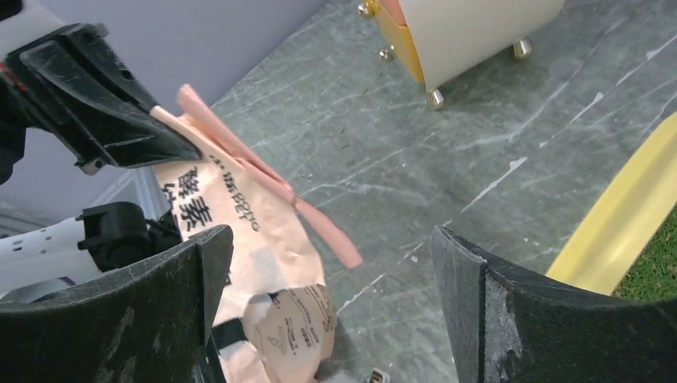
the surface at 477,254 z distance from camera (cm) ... 10.6
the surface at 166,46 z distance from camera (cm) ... 61.5
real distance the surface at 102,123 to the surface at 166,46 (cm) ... 43.4
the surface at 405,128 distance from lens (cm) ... 49.0
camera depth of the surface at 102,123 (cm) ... 25.8
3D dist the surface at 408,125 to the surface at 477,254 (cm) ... 40.2
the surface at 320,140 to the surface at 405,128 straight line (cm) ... 13.6
